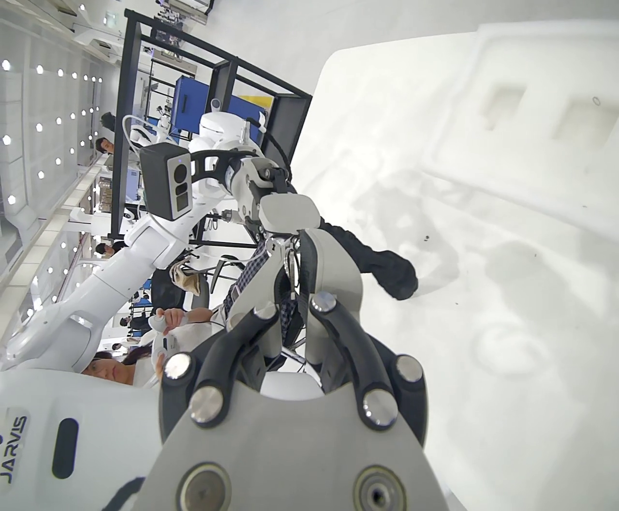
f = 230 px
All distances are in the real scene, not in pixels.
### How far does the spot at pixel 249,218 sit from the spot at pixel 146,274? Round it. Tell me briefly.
approx 0.31 metres

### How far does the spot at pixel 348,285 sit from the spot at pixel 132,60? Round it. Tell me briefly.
approx 1.01 metres

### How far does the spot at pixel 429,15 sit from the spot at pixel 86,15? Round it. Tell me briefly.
approx 6.57 metres

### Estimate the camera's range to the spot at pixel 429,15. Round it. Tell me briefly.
About 0.92 metres from the camera.

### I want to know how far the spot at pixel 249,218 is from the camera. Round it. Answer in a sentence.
The camera is 0.26 metres from the spot at pixel 249,218.

